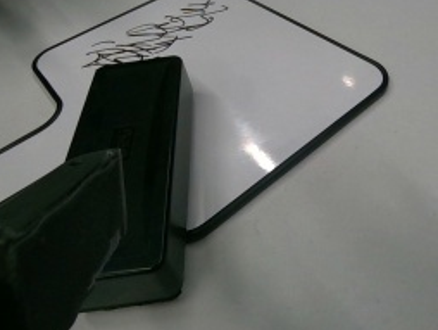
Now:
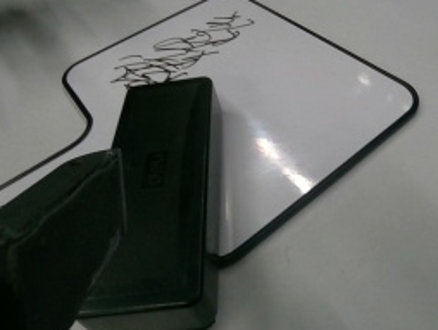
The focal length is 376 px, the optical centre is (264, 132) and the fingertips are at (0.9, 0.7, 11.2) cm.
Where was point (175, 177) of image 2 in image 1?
[140, 150]
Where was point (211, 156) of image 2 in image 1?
[178, 131]
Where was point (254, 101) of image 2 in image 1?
[226, 82]
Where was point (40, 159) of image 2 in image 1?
[8, 142]
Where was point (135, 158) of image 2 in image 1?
[102, 134]
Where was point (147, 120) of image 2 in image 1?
[114, 97]
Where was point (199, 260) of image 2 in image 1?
[162, 228]
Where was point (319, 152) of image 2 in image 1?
[289, 130]
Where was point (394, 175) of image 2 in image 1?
[364, 152]
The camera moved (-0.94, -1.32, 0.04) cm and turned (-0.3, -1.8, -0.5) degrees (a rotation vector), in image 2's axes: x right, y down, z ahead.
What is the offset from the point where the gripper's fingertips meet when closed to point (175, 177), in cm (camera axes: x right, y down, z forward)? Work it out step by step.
Match in image 1: (140, 150)
Lens distortion: small
Without the rotation = (140, 150) rotated by (0.3, 1.8, 0.5) degrees = (153, 147)
Disparity in y = 147 - 177 = -30 px
Pixels from centre = 147 - 132 = 15 px
Depth = (focal length * move down - pixels from centre * move ahead) / disparity = (376 * (-1.32) - 15 * 0.04) / (-30) = (-496.32 - 0.6) / (-30) = -496.92 / (-30) = 16.6 cm
Right of the camera = (x - centre x) * depth / focal length = (175 - 264) * 16.6 / 376 = -3.9 cm
Down from the camera = (y - centre y) * depth / focal length = (177 - 132) * 16.6 / 376 = 2.0 cm
Offset = (right, down, depth) - fingertips = (-3.9, 2.0, 16.6) - (0.9, 0.7, 11.2) = (-4.8, 1.3, 5.4) cm
Between the fingers? no
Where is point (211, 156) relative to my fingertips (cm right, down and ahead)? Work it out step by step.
Match in image 1: (178, 131)
Lens distortion: small
Without the rotation = (178, 131) rotated by (0.3, 1.8, 0.5) degrees = (190, 128)
Disparity in y = 128 - 156 = -28 px
Pixels from centre = 128 - 132 = -4 px
Depth = (focal length * move down - pixels from centre * move ahead) / disparity = (376 * (-1.32) - (-4) * 0.04) / (-28) = (-496.32 - (-0.16)) / (-28) = -496.16 / (-28) = 17.7 cm
Right of the camera = (x - centre x) * depth / focal length = (211 - 264) * 17.7 / 376 = -2.5 cm
Down from the camera = (y - centre y) * depth / focal length = (156 - 132) * 17.7 / 376 = 1.1 cm
Offset = (right, down, depth) - fingertips = (-2.5, 1.1, 17.7) - (0.9, 0.7, 11.2) = (-3.4, 0.4, 6.5) cm
Between the fingers? no
